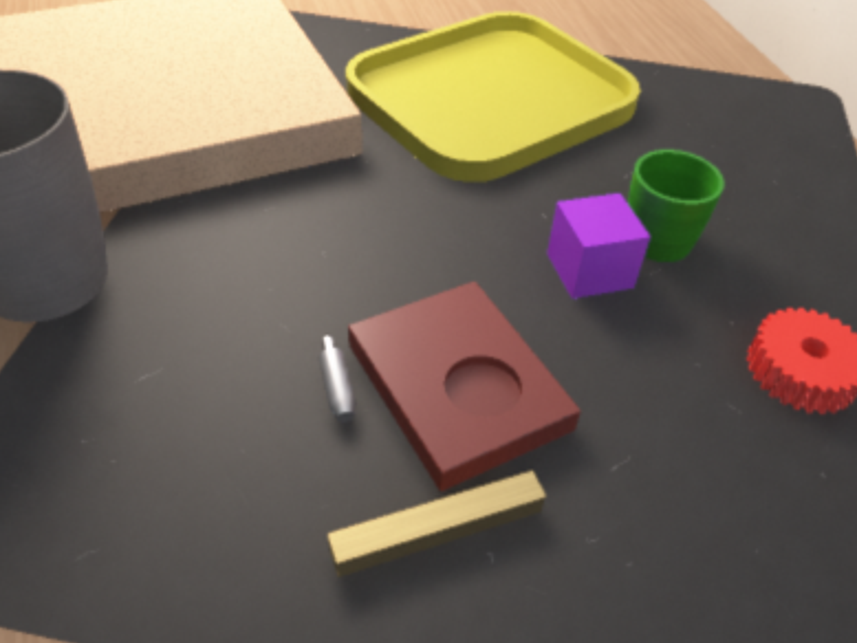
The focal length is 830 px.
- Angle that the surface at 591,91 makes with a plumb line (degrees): 90
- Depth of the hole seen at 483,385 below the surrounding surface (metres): 0.006
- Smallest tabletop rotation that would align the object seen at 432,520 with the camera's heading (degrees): 67
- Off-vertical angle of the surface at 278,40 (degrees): 90
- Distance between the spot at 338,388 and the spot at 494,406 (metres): 0.069
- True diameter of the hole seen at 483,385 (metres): 0.034
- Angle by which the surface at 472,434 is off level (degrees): 0
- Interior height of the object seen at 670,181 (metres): 0.038
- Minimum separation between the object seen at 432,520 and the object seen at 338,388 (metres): 0.054
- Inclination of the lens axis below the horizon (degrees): 47
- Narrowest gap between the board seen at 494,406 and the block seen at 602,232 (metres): 0.047
